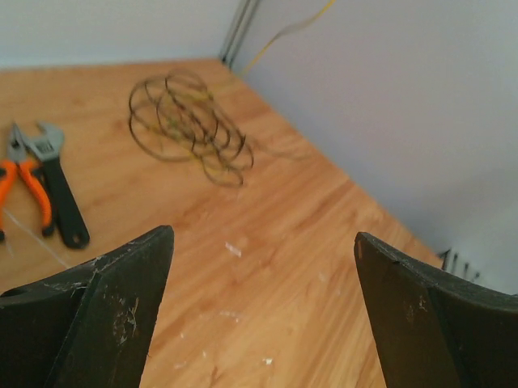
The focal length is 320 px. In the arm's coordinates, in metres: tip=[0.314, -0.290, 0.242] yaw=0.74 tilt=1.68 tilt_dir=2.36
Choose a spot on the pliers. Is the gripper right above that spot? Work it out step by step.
Pliers: at (19, 163)
Going straight down, the gripper lands at: (164, 378)
Error right in the picture: about -0.213 m
Error up in the picture: about 0.176 m
Picture right, in the arm's axes = (cos(yaw), sin(yaw)) = (cos(0.74), sin(0.74)) = (0.738, 0.674)
Picture up, in the arm's axes = (-sin(yaw), cos(yaw)) = (-0.674, 0.738)
Move = error right * picture right + error up * picture up = -0.213 * (0.738, 0.674) + 0.176 * (-0.674, 0.738) = (-0.276, -0.014) m
New position = tip + move = (0.314, -0.290) + (-0.276, -0.014) = (0.038, -0.304) m
Length of the move = sqrt((-0.276)^2 + (-0.014)^2) = 0.276 m
Lined up (within 0.02 m)? 0.276 >= 0.02, so no
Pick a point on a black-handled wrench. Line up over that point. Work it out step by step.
Black-handled wrench: at (45, 147)
Going straight down, the gripper lands at: (164, 378)
Error right in the picture: about -0.207 m
Error up in the picture: about 0.219 m
Picture right, in the arm's axes = (cos(yaw), sin(yaw)) = (cos(0.74), sin(0.74)) = (0.738, 0.674)
Picture up, in the arm's axes = (-sin(yaw), cos(yaw)) = (-0.674, 0.738)
Move = error right * picture right + error up * picture up = -0.207 * (0.738, 0.674) + 0.219 * (-0.674, 0.738) = (-0.300, 0.022) m
New position = tip + move = (0.314, -0.290) + (-0.300, 0.022) = (0.014, -0.268) m
Length of the move = sqrt((-0.300)^2 + 0.022^2) = 0.301 m
Lined up already (within 0.02 m)? 0.301 >= 0.02, so no
